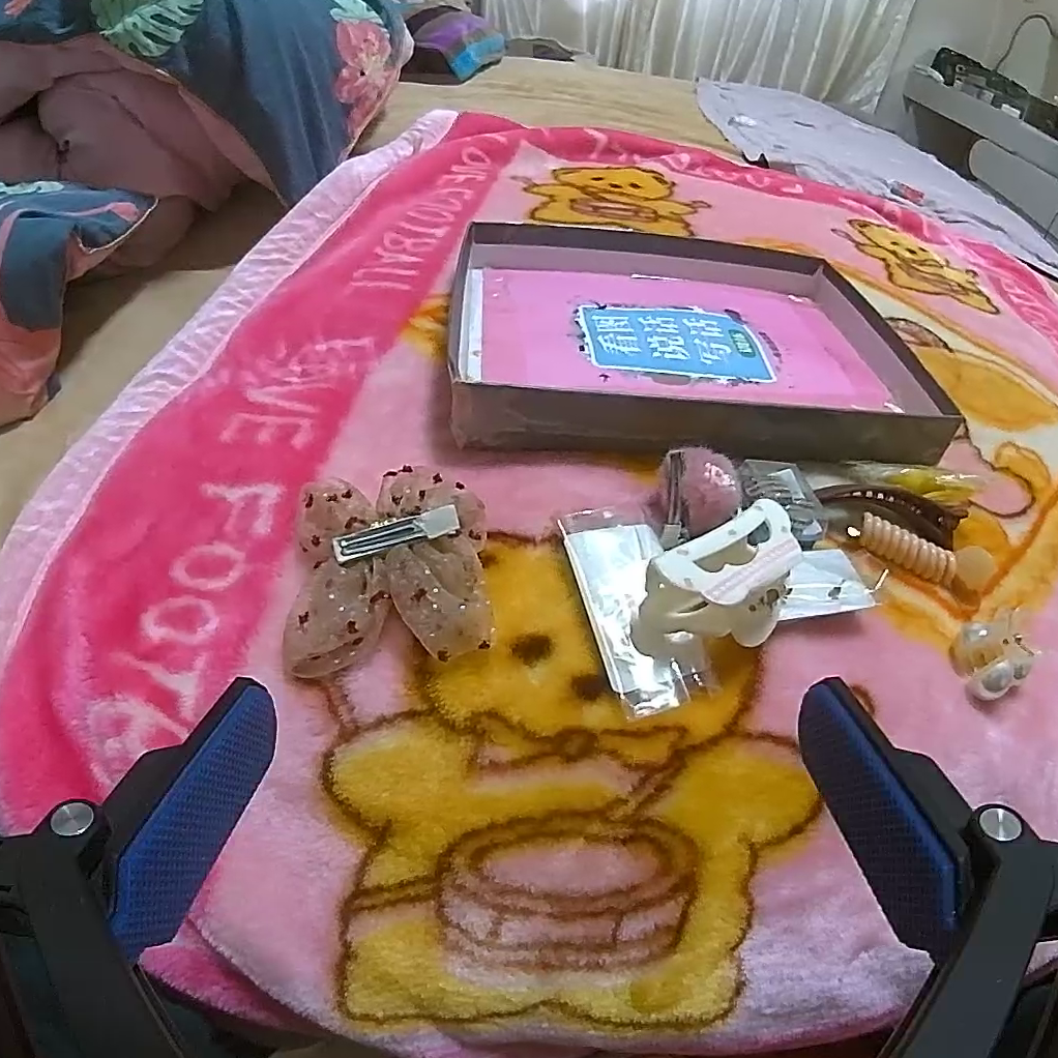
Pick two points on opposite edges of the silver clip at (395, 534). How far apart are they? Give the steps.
Actual size ~ 4.9 cm
Edges: (333, 552), (458, 517)
Apparent size = sqrt((458 - 333)**2 + (552 - 517)**2) = 130 px
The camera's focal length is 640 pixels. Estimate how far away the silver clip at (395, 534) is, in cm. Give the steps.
Distance = focal length * actual size / apparent size = 640 * 4.9 / 130 = 24.1 cm
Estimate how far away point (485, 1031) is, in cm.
17.4
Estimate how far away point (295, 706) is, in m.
0.219
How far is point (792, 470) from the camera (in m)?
0.299
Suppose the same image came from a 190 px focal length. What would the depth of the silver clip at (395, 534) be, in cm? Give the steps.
Distance = focal length * actual size / apparent size = 190 * 4.9 / 130 = 7.2 cm
